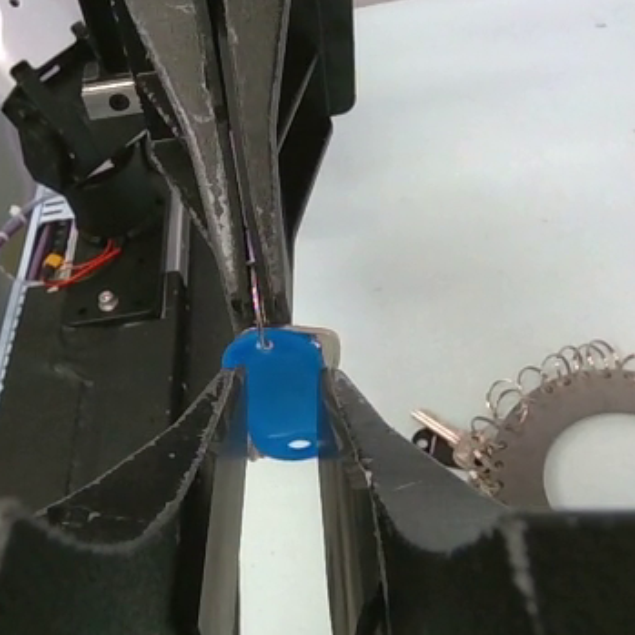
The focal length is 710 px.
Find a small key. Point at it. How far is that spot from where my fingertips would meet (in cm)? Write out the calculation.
Where the fingertips would meet: at (281, 383), depth ≈ 14.9 cm
Small key: at (279, 388), depth ≈ 14.6 cm
Ahead = object depth - fingertip depth = 14.6 - 14.9 = -0.3 cm
Right of the fingertips ≈ 0.0 cm
Down from the fingertips ≈ 0.1 cm
Distance = √(ahead² + right² + down²) = √((-0.3)² + 0.0² + 0.1²) = 0.3 cm
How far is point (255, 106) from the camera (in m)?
0.15
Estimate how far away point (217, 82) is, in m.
0.15
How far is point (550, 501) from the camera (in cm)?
36.3
